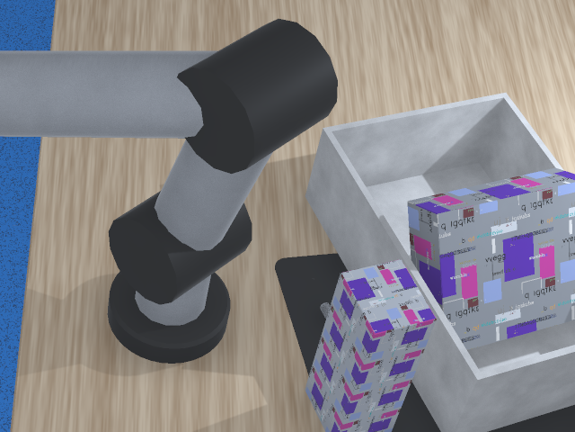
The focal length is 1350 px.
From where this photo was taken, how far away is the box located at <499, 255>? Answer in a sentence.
The distance from the camera to the box located at <499, 255> is 4.9 ft.
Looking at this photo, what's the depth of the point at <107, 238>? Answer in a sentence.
In camera coordinates, the point at <107, 238> has a depth of 5.2 ft.
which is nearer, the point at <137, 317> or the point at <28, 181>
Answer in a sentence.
In the comparison between the point at <137, 317> and the point at <28, 181>, the closer to the camera is the point at <137, 317>.
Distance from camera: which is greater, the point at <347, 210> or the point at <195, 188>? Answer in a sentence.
Between the point at <347, 210> and the point at <195, 188>, the greater distance from the camera belongs to the point at <347, 210>.
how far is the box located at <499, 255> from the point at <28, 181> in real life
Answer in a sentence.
The segment joining the point at <28, 181> and the box located at <499, 255> has a length of 4.1 ft.
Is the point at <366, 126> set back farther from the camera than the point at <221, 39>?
no
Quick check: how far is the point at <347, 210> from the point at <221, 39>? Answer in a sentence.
distance from the point at <347, 210> to the point at <221, 39> is roughly 1.3 ft
